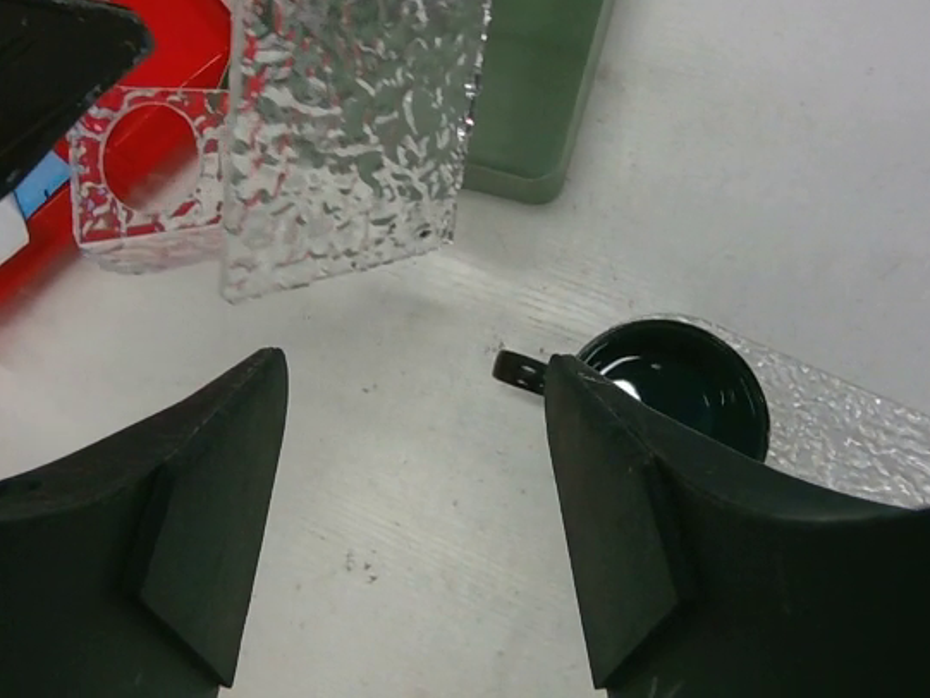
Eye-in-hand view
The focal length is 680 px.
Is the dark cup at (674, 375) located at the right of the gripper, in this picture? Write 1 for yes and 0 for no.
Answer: 1
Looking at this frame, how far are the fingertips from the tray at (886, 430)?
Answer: 31.6 cm
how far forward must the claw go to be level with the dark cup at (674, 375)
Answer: 10.5 cm
